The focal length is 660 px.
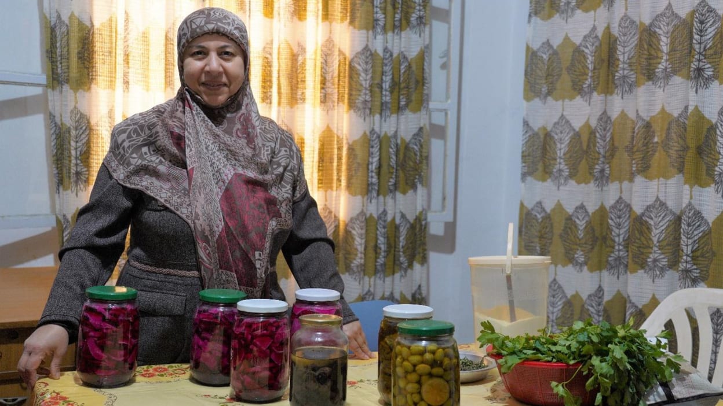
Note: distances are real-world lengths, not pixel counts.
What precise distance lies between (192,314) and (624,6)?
1891 mm

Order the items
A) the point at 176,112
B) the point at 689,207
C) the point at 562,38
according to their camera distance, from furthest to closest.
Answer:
the point at 562,38 > the point at 689,207 > the point at 176,112

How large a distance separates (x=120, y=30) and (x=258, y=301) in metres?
1.57

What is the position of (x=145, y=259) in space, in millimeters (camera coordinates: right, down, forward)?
(-496, 130, 1524)

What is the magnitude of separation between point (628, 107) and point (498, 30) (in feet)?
2.93

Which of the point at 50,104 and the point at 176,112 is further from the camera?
the point at 50,104

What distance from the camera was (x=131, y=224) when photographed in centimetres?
154

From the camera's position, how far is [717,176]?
212 cm

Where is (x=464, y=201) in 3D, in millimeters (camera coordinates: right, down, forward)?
(494, -7, 3168)

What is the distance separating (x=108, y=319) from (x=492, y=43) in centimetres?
245

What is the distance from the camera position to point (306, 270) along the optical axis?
167 centimetres

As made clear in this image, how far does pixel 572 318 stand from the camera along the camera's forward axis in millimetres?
2619

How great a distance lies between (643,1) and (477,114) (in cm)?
98

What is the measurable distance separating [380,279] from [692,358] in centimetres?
118

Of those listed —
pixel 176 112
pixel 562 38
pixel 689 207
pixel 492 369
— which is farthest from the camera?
pixel 562 38

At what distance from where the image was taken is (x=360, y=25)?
2.68 metres

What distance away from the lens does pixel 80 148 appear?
7.36 ft

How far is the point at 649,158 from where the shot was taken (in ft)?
7.63

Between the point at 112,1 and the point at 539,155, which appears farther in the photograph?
the point at 539,155

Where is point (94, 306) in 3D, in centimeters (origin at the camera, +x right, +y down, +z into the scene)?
(-45, 18, 113)

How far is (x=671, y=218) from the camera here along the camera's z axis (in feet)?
7.38

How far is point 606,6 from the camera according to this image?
250 cm

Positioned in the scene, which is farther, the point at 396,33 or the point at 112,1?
the point at 396,33
